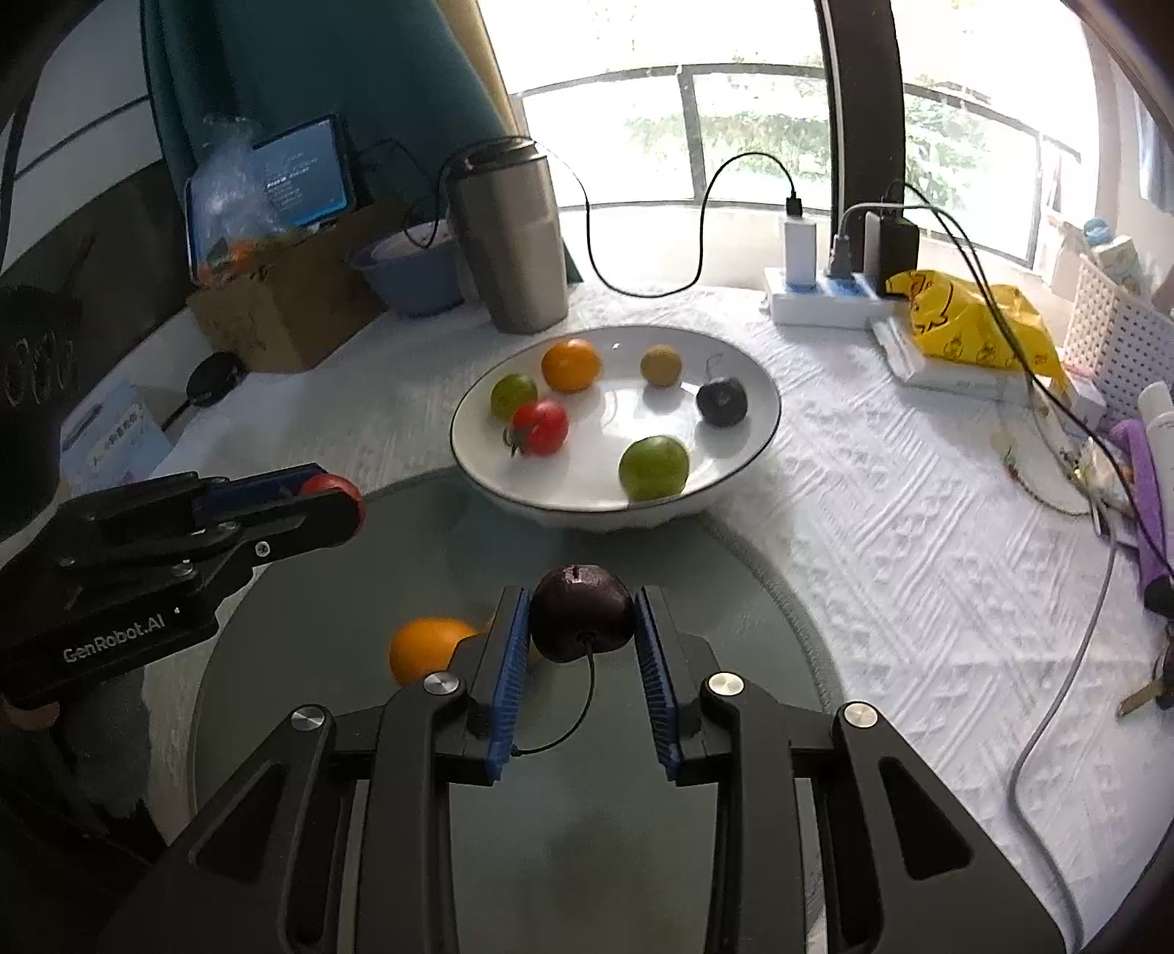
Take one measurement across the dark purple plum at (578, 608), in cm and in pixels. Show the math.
Physical span ≈ 2.5 cm
Opposite edges: (567, 565), (591, 654)
Span in pixels = √((591 - 567)² + (654 - 565)²) = 92 px
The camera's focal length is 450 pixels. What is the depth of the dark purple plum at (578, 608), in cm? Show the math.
Distance = focal length × physical span / span in pixels = 450 × 2.5 / 92 = 12.2 cm
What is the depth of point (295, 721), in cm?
6.2
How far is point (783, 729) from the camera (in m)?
0.063
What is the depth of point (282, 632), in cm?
19.3
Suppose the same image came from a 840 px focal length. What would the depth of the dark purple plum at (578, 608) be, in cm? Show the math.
Distance = focal length × physical span / span in pixels = 840 × 2.5 / 92 = 22.8 cm
